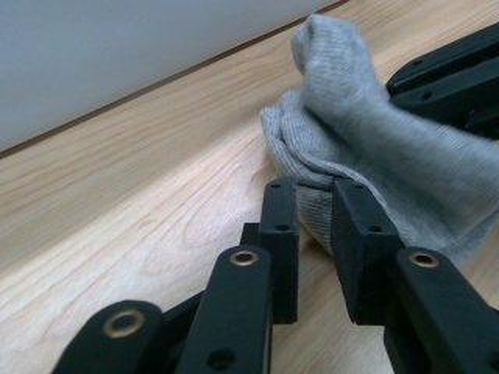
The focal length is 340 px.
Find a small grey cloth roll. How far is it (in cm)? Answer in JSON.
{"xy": [442, 175], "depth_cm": 8.7}
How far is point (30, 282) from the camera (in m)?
0.103
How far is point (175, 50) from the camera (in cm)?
14.6
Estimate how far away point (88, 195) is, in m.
0.122
